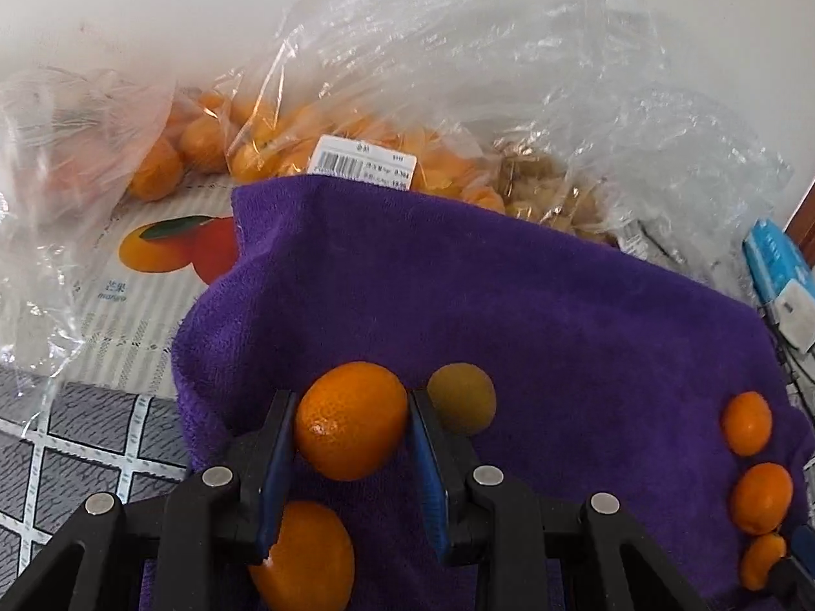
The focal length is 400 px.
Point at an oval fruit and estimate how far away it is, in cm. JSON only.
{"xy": [350, 420], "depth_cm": 9.9}
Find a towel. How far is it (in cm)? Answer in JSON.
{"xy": [584, 343], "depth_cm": 17.7}
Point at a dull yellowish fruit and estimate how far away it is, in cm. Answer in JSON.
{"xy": [460, 400], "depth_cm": 13.0}
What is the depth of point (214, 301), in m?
0.132
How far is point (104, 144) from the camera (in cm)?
16.0
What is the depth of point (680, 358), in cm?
17.7
